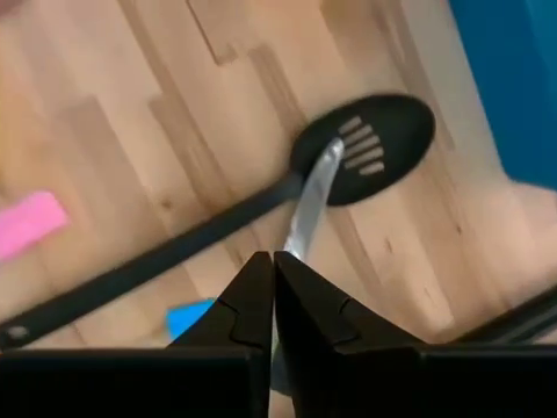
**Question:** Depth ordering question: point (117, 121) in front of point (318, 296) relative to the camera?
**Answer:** no

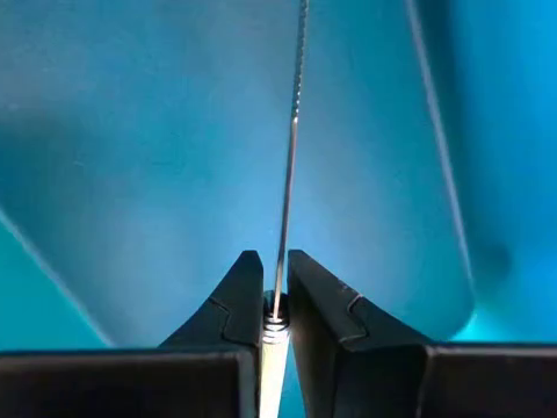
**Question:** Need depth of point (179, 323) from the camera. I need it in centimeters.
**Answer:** approximately 15.2 cm

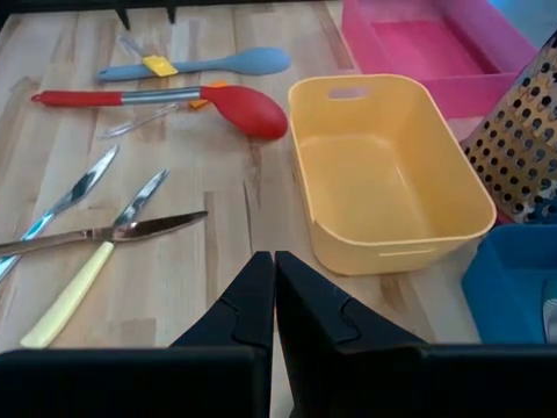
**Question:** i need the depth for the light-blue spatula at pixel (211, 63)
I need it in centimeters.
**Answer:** approximately 52.8 cm

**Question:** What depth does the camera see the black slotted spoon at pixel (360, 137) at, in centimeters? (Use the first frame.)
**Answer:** approximately 26.8 cm

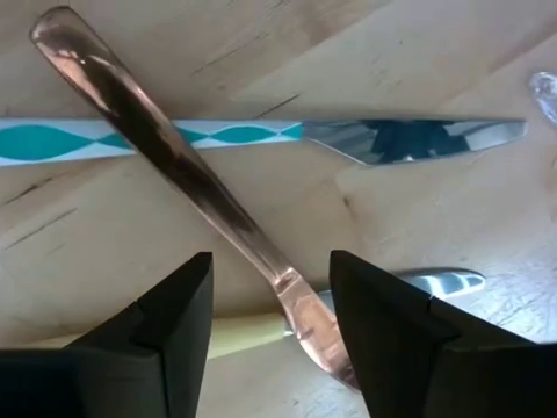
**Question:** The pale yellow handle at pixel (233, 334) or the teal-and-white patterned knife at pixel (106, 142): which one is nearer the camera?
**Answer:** the teal-and-white patterned knife

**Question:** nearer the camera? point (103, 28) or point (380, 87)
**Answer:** point (103, 28)

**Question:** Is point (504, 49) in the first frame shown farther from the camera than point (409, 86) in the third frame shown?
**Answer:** no

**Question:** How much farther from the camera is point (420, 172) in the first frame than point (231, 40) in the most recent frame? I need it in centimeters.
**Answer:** 18.1 cm

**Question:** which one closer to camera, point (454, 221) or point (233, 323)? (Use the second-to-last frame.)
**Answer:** point (233, 323)

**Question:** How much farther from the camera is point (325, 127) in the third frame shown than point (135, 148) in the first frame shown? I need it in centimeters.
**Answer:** 18.7 cm

